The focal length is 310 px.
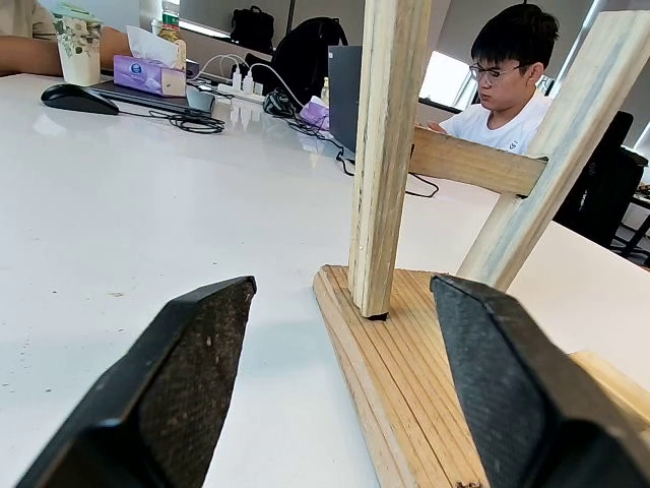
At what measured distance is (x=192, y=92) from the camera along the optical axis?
0.85 meters

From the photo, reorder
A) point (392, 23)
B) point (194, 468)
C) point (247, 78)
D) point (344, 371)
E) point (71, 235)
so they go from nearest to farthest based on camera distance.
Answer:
point (194, 468)
point (392, 23)
point (344, 371)
point (71, 235)
point (247, 78)

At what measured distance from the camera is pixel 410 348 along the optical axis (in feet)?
0.61

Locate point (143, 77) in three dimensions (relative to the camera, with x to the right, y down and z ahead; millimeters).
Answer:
(-427, -416, 689)

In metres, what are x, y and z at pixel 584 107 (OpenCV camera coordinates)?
(0.136, -0.086, 0.167)

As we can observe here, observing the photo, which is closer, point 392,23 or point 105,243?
point 392,23

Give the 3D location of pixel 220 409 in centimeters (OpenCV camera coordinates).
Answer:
(-2.8, 3.6, 7.6)

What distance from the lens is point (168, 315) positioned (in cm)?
6.7

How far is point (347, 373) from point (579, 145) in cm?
18.1

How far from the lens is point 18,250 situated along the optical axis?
20.5 centimetres

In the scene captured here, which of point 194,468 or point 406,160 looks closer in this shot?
point 194,468

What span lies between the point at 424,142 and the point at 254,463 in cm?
17.0

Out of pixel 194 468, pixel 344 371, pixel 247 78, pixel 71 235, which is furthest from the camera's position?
pixel 247 78

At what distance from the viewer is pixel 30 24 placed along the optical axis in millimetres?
743

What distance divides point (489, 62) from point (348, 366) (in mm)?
1103

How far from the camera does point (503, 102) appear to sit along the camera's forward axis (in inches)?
38.29

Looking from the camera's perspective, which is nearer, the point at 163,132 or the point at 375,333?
the point at 375,333

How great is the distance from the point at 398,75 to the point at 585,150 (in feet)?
0.38

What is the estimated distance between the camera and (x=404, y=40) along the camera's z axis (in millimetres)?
136

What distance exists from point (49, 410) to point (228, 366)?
0.11 m

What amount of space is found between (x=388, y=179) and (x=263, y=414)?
0.14 metres

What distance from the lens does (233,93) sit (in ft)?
3.67

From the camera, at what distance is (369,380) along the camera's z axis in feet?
0.52
